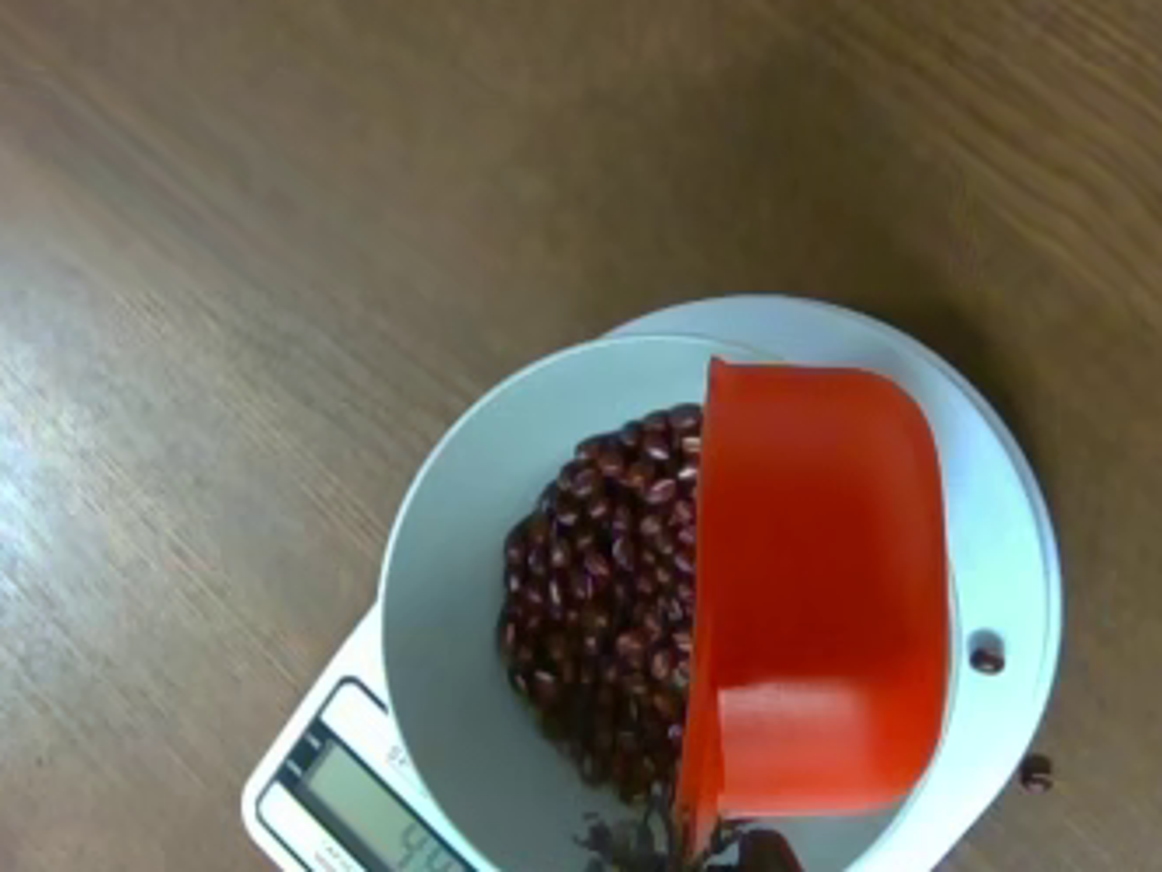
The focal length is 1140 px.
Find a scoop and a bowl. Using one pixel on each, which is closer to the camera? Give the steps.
Scoop: at (820, 572), depth: about 11.9 cm
Bowl: at (502, 786), depth: about 24.8 cm
Depths: 11.9 < 24.8
Closer to the camera: scoop
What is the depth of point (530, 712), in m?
0.270
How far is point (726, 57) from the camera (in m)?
0.317
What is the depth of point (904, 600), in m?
0.120
